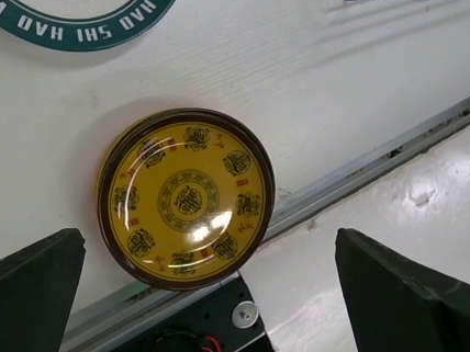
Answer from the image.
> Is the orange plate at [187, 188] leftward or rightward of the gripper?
left
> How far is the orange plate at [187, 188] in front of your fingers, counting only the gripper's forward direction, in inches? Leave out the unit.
5.9
